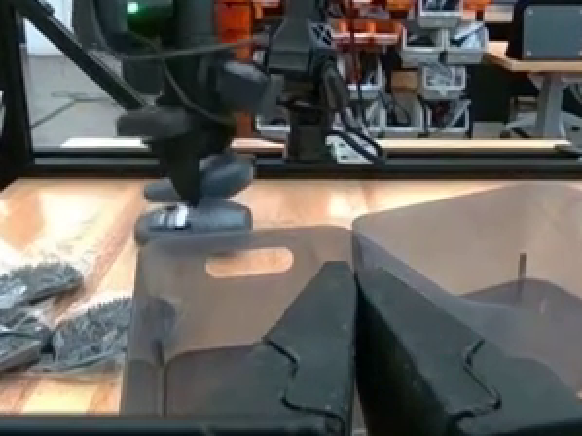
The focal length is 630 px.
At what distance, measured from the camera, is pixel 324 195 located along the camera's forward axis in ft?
2.332

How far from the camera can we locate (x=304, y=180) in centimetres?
76.3

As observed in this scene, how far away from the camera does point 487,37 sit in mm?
2408

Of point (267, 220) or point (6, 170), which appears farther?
point (6, 170)

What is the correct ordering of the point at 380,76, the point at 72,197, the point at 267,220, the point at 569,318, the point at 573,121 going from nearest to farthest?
the point at 569,318 → the point at 267,220 → the point at 72,197 → the point at 380,76 → the point at 573,121

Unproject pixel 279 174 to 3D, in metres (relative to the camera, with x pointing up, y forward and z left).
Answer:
(0.054, 0.768, 0.014)

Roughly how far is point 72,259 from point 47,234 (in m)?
0.075

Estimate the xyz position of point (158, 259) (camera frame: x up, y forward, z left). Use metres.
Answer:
(-0.025, 0.392, 0.082)

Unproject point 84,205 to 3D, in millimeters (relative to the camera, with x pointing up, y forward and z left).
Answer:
(14, 686, 224)

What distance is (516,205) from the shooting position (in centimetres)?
49.6

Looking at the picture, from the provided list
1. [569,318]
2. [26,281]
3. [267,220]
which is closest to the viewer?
[569,318]

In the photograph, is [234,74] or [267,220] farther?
[267,220]

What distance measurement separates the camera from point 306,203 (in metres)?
0.684

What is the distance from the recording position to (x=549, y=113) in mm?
2620

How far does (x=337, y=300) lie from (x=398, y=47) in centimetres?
236.7

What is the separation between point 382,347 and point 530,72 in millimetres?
2258

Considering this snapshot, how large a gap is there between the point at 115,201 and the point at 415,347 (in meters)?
0.654

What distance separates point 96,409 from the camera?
0.367 metres

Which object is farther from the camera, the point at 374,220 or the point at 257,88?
the point at 257,88

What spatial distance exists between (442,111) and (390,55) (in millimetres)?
302

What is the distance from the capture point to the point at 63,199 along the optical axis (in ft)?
2.294

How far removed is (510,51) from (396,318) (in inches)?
93.09

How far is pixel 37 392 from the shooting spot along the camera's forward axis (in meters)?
0.382
